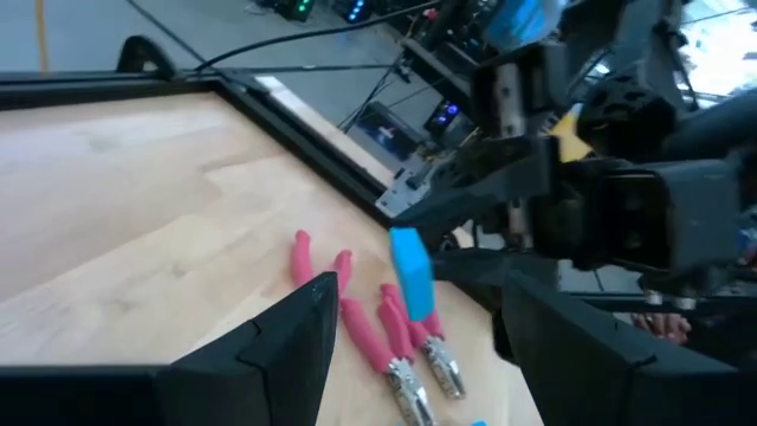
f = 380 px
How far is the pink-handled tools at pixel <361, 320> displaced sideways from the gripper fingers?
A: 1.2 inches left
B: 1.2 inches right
A
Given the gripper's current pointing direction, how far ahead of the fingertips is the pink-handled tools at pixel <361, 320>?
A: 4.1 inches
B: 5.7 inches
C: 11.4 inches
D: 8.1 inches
D
